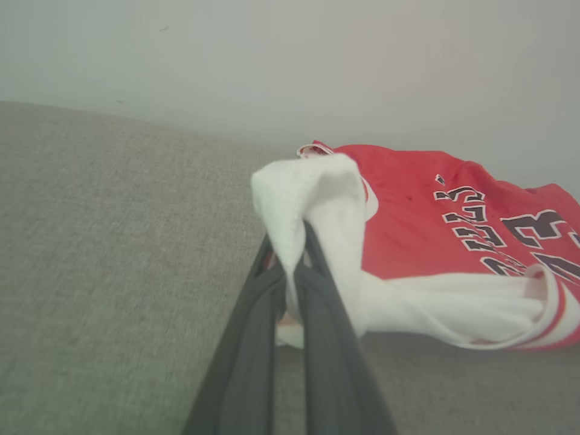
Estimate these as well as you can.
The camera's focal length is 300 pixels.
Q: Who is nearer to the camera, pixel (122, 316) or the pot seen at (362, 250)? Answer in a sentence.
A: I can't answer that: there isn't a pot in the photo.
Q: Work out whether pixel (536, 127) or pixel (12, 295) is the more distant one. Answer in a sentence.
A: That's pixel (536, 127).
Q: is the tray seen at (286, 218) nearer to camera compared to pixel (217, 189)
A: The camera can't see the tray from here.
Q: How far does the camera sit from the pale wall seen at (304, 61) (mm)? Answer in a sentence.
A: The depth is 397 mm.
